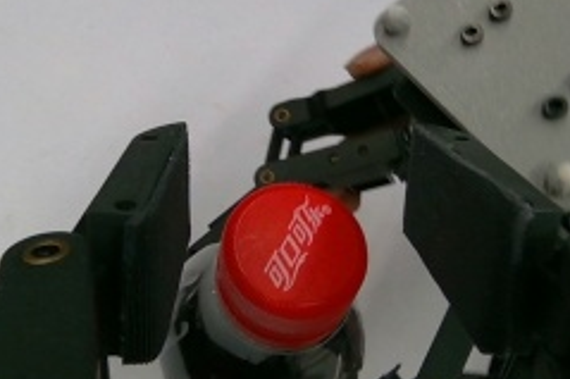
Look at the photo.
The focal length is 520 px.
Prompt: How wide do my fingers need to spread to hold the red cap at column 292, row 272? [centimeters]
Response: about 3.0 cm

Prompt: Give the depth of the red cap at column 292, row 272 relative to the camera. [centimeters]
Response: about 10.9 cm

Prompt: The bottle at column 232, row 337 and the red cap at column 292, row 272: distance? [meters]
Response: about 0.031 m

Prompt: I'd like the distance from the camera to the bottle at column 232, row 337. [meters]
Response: about 0.128 m

